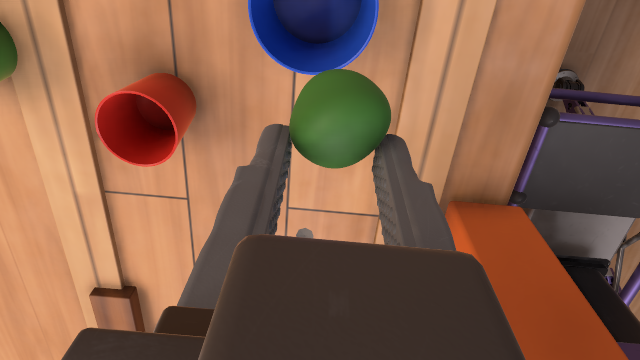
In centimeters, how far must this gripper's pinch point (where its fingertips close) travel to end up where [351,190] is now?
26.4

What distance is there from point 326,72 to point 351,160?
3.6 cm

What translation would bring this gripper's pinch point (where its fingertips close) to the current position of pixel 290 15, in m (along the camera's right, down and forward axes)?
(-0.030, -0.123, 0.167)

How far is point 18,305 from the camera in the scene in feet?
1.76

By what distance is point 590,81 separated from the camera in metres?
1.18

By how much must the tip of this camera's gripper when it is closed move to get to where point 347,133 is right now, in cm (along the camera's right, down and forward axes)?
(0.4, -0.3, -2.8)

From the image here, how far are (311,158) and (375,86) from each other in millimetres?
36

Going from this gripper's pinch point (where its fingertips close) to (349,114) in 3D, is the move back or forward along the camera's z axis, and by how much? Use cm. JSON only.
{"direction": "back", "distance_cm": 3.0}

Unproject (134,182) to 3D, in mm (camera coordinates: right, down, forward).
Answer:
(-199, 3, 433)

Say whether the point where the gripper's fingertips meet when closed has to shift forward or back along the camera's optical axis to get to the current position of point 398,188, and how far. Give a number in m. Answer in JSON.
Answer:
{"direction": "back", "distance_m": 0.041}

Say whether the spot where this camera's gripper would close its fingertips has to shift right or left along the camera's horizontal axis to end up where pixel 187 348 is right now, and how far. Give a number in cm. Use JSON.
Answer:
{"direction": "left", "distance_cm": 2.5}

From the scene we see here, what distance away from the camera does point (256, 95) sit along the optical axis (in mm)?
380

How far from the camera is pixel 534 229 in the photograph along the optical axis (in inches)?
15.53

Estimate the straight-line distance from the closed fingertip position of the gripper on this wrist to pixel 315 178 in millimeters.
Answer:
256

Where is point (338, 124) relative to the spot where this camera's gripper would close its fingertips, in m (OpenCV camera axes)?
(0.001, -0.006, -0.030)

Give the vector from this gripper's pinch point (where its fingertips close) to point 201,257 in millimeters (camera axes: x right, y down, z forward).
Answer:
(-32, 31, -76)

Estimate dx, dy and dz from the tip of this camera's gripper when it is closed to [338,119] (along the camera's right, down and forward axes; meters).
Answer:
(0.001, -0.007, -0.030)

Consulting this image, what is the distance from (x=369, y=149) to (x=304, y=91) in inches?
1.34

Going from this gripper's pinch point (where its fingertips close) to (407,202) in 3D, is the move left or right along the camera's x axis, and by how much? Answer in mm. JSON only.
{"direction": "right", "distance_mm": 20}

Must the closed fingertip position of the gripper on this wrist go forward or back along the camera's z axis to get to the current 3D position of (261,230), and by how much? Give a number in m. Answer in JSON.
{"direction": "back", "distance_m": 0.065}
